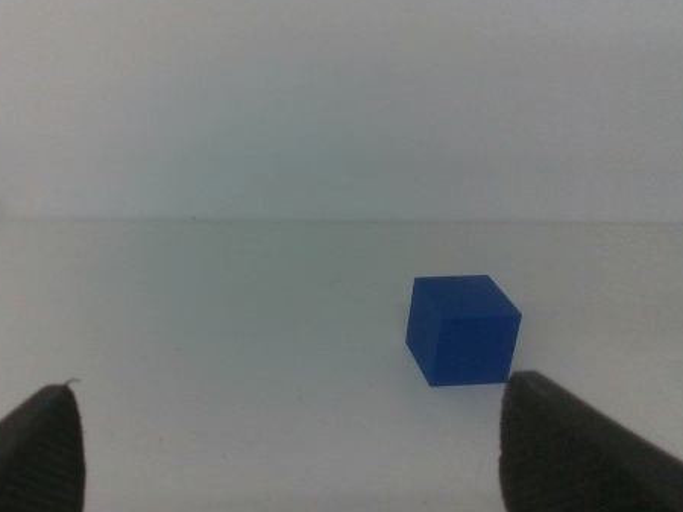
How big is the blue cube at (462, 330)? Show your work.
True span ≈ 7.0 cm
Edge pixels: (407, 330), (518, 330)
Span in the image = 518 − 407 = 111 px
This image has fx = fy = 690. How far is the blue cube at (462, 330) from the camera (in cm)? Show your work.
Distance from the camera = focal length × true span ÷ span in the image = 690 × 7.0 ÷ 111 = 43.5 cm
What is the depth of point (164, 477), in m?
0.359
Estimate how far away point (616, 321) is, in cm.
50.8
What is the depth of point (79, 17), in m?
0.559
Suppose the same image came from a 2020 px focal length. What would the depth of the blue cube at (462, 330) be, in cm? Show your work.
Distance from the camera = focal length × true span ÷ span in the image = 2020 × 7.0 ÷ 111 = 127.4 cm
